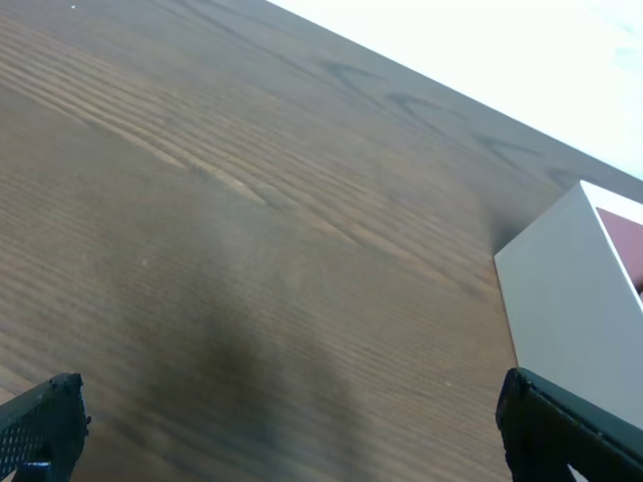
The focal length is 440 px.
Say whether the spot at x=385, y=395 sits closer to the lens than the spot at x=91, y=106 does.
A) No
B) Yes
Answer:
B)
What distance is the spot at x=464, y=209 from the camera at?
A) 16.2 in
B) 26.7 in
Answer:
A)
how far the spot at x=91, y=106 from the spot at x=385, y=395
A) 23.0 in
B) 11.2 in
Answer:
B)
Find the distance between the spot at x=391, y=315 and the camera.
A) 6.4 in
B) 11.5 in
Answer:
B)
